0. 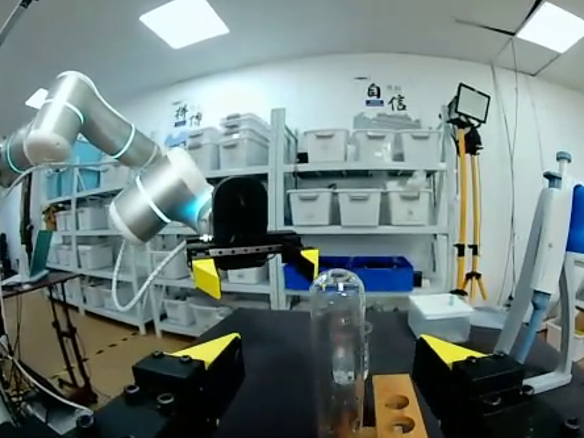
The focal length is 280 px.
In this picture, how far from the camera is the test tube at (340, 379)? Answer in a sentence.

Along the camera's viewing axis, the test tube at (340, 379) is 9.0 centimetres out.

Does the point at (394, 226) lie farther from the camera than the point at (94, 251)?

No.

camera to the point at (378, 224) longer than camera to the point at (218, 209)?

Yes.

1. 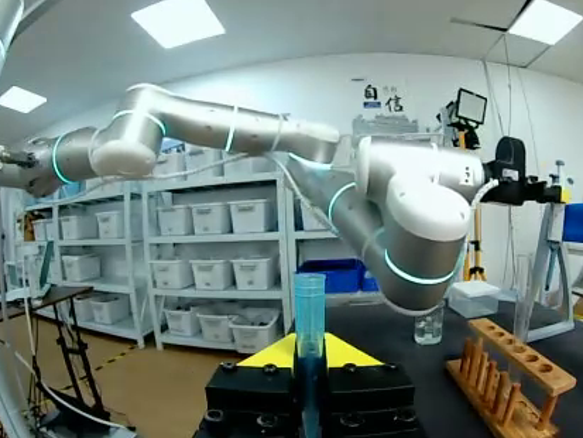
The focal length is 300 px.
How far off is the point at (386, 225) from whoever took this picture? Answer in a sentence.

The depth of the point at (386, 225) is 36.8 centimetres.

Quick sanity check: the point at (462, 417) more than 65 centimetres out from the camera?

No.

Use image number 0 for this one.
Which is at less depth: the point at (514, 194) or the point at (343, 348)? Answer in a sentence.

The nearer to the camera, of the point at (514, 194) and the point at (343, 348), is the point at (343, 348).

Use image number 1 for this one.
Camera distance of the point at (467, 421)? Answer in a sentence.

Looking through the camera, the point at (467, 421) is about 25.4 centimetres away.

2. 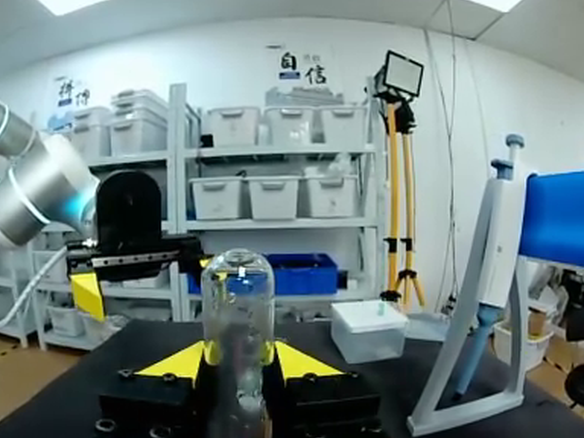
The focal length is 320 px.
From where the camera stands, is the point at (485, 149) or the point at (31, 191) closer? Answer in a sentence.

Of the point at (485, 149) and the point at (31, 191), nearest the camera position is the point at (31, 191).

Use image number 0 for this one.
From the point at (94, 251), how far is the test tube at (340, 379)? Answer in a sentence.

Between the point at (94, 251) and the test tube at (340, 379), the distance is 329.0 centimetres.

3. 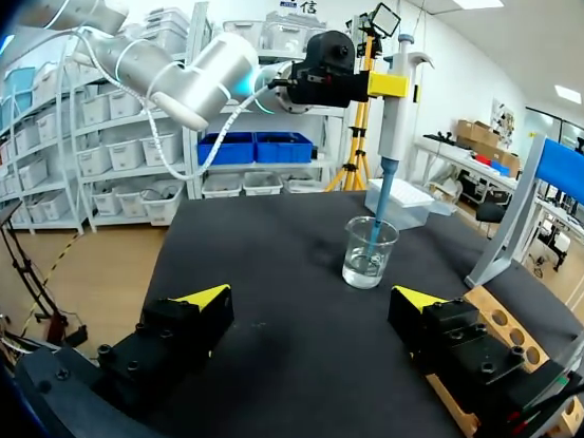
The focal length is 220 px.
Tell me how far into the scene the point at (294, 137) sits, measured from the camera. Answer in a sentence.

The distance from the camera to the point at (294, 137) is 193.8 centimetres.

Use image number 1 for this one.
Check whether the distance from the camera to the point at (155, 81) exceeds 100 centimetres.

Yes.

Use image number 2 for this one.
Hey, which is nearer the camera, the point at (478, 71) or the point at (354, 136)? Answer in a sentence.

Looking at the point at (478, 71) and the point at (354, 136), the camera sits closer to the point at (354, 136).

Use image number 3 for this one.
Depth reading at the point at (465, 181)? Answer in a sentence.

The point at (465, 181) lies at roughly 248.3 centimetres from the camera.

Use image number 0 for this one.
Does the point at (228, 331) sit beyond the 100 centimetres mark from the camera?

No.

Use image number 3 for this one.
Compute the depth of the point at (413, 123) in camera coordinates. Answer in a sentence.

The point at (413, 123) lies at roughly 228.9 centimetres from the camera.

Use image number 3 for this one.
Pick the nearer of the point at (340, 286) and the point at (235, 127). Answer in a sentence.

Of the two, the point at (340, 286) and the point at (235, 127), the one nearest the camera is the point at (340, 286).

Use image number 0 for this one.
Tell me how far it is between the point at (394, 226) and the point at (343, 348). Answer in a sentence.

The real-world distance between the point at (394, 226) and the point at (343, 348) is approximately 168.7 centimetres.

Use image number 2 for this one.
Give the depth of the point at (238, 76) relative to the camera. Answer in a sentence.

The distance between the camera and the point at (238, 76) comes out to 230.4 centimetres.

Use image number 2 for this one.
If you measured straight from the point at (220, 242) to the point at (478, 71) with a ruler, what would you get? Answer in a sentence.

The distance of the point at (220, 242) from the point at (478, 71) is about 279.9 centimetres.

